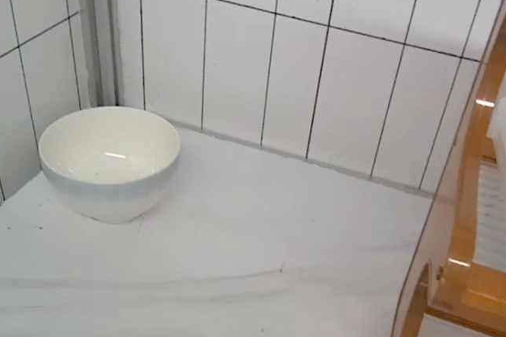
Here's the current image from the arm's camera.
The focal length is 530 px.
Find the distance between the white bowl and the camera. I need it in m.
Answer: 0.526 meters
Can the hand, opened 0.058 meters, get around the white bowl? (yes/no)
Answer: No
